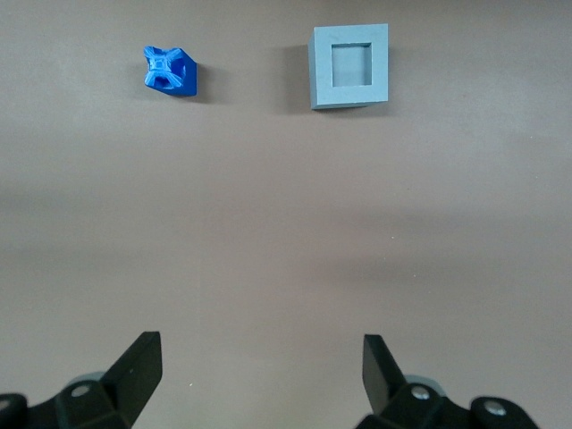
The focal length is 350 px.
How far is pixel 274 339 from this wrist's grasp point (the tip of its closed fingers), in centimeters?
44.4

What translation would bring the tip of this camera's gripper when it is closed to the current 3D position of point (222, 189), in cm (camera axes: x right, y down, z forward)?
(-9.1, -9.3, 36.6)

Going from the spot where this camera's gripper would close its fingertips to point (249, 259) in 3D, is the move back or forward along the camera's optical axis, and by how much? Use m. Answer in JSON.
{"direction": "forward", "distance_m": 0.389}

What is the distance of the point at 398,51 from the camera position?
19.46 inches

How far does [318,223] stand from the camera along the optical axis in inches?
21.20

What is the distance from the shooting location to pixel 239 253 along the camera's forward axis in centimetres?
54.1

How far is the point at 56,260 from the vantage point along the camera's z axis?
528mm

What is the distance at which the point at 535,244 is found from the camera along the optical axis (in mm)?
563

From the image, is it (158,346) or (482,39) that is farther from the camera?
(482,39)

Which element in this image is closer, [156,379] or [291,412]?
[156,379]

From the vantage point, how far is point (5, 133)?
1.596 ft

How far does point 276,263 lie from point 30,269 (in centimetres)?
38.1

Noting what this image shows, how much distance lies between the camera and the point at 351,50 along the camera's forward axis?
16.83 inches

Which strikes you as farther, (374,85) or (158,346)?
(374,85)

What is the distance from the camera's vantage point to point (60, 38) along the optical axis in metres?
0.466

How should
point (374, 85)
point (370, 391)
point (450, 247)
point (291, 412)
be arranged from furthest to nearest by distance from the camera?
point (291, 412)
point (450, 247)
point (374, 85)
point (370, 391)

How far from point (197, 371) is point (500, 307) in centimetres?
52.4

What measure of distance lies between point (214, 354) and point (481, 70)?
610 millimetres

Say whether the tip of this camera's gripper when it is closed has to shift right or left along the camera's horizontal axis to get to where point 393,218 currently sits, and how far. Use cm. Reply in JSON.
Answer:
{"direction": "right", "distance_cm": 17.3}

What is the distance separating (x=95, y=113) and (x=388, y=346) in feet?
1.919

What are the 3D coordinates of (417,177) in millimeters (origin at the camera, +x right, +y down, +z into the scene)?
(198, -58, 533)

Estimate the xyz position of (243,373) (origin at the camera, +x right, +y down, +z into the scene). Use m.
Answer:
(-0.079, 0.268, 0.581)

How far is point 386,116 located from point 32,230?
0.560 m

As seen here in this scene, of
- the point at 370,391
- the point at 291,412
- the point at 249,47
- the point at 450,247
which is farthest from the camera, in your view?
the point at 291,412

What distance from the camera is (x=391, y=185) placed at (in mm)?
533

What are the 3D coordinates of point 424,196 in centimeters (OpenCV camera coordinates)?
(21.2, -3.0, 53.9)

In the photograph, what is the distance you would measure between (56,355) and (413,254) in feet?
1.984
